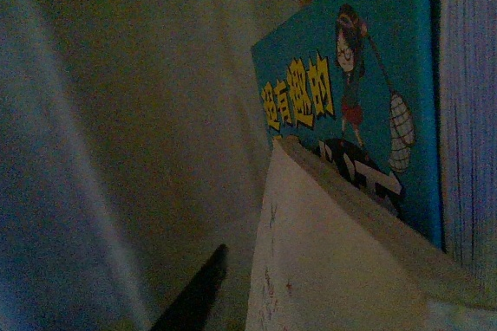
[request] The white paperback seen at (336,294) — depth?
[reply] Around 7.5 cm
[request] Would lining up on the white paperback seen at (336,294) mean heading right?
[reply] Yes
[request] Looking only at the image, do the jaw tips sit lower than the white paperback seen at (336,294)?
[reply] No
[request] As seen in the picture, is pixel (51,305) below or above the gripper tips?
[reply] Below
